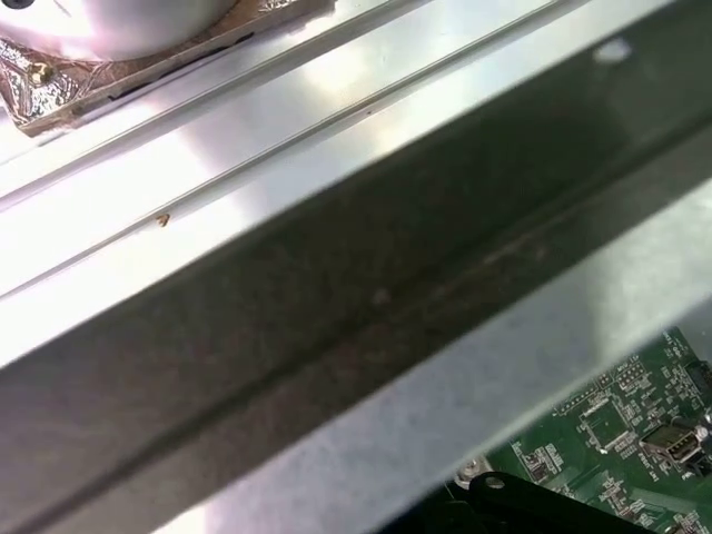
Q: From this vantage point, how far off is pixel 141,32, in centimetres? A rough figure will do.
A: That's 19 centimetres.
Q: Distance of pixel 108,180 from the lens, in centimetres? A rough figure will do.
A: Maybe 20 centimetres.
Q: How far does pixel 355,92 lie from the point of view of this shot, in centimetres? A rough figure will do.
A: 22 centimetres or so.
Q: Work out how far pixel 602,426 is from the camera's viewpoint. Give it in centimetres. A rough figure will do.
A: 18 centimetres or so.
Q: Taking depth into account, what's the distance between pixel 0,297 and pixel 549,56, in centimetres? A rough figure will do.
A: About 28 centimetres, straight-line.
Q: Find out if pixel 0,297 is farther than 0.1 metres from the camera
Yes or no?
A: yes
